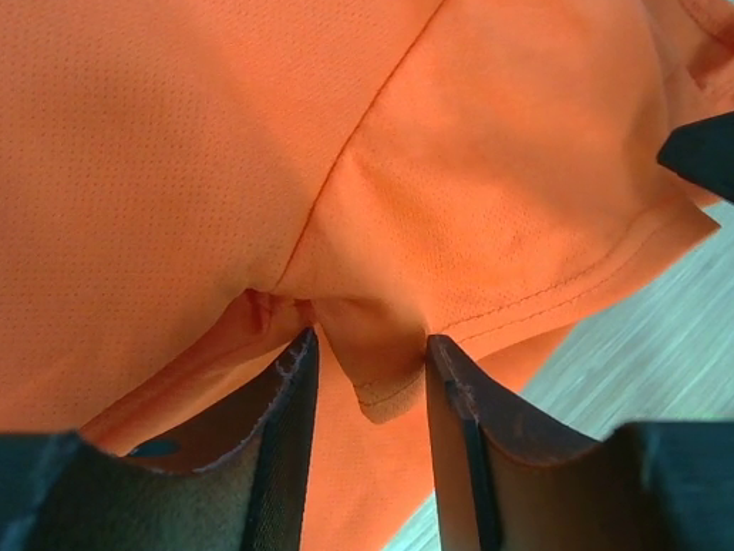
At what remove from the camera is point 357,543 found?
179mm

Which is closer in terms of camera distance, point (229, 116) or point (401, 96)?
point (229, 116)

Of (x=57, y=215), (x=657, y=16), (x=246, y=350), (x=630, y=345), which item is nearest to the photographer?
(x=57, y=215)

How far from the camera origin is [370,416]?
0.525ft

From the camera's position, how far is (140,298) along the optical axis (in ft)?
0.430

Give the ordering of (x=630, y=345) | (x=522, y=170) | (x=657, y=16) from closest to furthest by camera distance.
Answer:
(x=522, y=170)
(x=657, y=16)
(x=630, y=345)

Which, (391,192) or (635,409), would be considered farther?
(635,409)

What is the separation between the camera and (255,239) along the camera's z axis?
0.138 m

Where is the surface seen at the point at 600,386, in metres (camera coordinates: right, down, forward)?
(0.105, 0.050, 0.245)

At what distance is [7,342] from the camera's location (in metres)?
0.122

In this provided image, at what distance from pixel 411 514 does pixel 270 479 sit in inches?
4.66

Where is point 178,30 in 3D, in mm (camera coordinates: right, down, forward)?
(-41, -54, 123)

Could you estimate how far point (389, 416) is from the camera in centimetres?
16.1

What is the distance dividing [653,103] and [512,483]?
17.9cm

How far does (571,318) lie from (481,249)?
48mm

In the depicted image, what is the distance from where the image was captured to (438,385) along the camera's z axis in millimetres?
120

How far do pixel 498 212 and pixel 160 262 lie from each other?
0.314 feet

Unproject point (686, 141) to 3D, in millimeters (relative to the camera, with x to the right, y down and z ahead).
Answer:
(100, -42, 171)

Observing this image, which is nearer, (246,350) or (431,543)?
(246,350)

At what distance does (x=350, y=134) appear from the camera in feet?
0.479

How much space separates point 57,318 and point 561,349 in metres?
0.180

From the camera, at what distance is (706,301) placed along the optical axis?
0.905ft
